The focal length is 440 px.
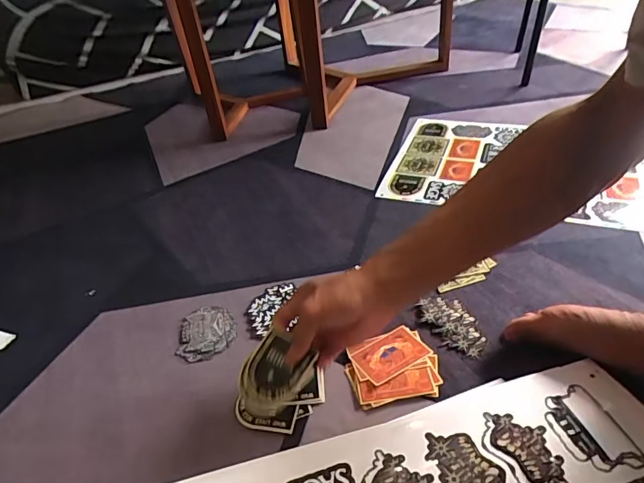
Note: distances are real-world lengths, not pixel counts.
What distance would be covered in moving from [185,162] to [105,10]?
666 mm

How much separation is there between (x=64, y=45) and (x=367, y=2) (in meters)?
0.977

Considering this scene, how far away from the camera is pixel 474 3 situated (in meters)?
1.666

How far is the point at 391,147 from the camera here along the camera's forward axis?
0.867 m

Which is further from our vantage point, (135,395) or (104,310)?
(104,310)

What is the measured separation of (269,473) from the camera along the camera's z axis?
0.370 metres

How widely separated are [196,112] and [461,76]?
66.6cm

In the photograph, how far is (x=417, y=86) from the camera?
42.86 inches

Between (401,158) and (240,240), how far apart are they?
1.145 ft

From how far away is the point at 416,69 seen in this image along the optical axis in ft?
3.946

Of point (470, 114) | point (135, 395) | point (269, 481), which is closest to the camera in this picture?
point (269, 481)

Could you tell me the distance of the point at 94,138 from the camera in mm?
1039

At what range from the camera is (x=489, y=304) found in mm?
532

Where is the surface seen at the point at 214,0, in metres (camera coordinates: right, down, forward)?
(-0.334, -0.750, 1.395)

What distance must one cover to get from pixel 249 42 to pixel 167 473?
1.445 metres

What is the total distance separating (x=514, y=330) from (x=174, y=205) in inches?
23.11

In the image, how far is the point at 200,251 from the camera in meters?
0.664

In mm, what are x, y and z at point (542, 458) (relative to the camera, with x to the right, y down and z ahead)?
(184, 180, 352)

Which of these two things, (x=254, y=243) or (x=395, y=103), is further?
(x=395, y=103)

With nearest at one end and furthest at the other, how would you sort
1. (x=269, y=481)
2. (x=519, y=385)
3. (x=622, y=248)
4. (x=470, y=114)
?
(x=269, y=481)
(x=519, y=385)
(x=622, y=248)
(x=470, y=114)

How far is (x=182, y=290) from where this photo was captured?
0.607 metres

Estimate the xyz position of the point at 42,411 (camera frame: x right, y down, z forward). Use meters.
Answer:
(-0.307, 0.188, 0.483)

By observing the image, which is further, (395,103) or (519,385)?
(395,103)
